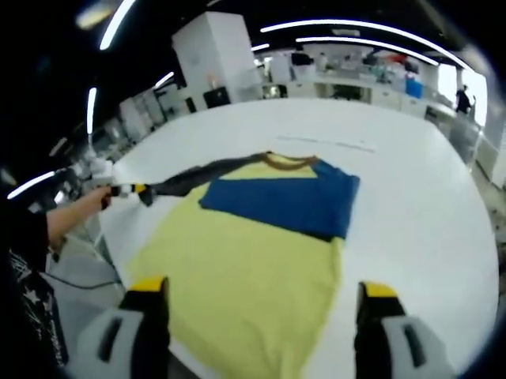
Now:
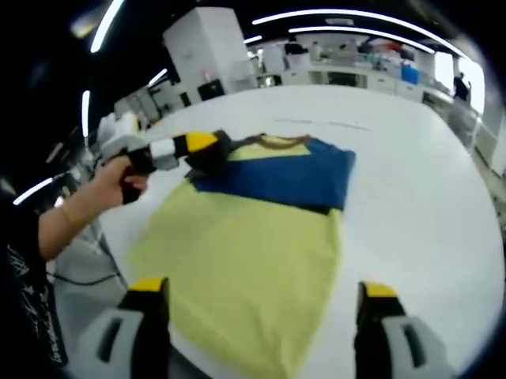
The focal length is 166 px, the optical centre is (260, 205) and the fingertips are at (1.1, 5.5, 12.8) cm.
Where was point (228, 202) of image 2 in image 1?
[231, 221]
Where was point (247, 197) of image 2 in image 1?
[250, 219]
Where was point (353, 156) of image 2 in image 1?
[358, 182]
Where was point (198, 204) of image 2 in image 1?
[201, 220]
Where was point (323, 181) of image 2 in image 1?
[327, 209]
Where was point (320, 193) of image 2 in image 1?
[323, 220]
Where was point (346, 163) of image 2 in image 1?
[351, 189]
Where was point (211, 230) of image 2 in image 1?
[214, 249]
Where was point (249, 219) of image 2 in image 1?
[251, 240]
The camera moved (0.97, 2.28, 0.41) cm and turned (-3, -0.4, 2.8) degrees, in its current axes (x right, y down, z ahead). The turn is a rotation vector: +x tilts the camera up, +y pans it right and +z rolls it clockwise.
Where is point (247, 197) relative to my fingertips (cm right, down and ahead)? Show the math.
Same point in image 1: (250, 219)
Lens distortion: small
With the camera's turn undone = (250, 219) rotated by (3, 0.4, -2.8) degrees = (252, 211)
Shift in y = 211 - 197 = 14 px
Pixels from centre = 211 - 205 = 6 px
Depth = (focal length · move down - pixels from centre · move ahead) / shift = (166 · 2.28 - 6 · 0.41) / 14 = (378.48 - 2.46) / 14 = 376.02 / 14 = 26.9 cm
Right of the camera = (x - centre x) · depth / focal length = (247 - 260) · 26.9 / 166 = -2.1 cm
Down from the camera = (y - centre y) · depth / focal length = (197 - 205) · 26.9 / 166 = -1.3 cm
Offset = (right, down, depth) - fingertips = (-2.1, -1.3, 26.9) - (1.1, 5.5, 12.8) = (-3.2, -6.8, 14.1) cm
Would the fingertips close on that exact spot? no
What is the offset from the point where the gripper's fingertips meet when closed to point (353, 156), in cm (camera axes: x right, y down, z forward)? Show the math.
Same point in image 1: (358, 182)
Lens distortion: too large to triangulate
Depth by eye ≈ 26.4 cm
Right of the camera ≈ 17.4 cm
Down from the camera ≈ -9.1 cm
Offset = (right, down, depth) - fingertips = (17.4, -9.1, 26.4) - (1.1, 5.5, 12.8) = (16.3, -14.6, 13.6) cm
Would the fingertips close on that exact spot? no
